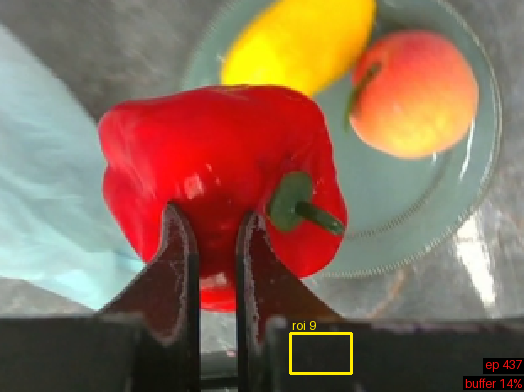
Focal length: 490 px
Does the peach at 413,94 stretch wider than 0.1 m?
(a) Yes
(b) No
(b) No
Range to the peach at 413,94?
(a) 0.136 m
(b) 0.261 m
(b) 0.261 m
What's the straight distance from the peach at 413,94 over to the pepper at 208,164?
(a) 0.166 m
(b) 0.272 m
(a) 0.166 m
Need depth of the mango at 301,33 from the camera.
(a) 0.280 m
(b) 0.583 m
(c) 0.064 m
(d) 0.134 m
(a) 0.280 m
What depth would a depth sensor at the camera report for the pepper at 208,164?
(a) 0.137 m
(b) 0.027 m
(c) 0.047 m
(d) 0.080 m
(a) 0.137 m
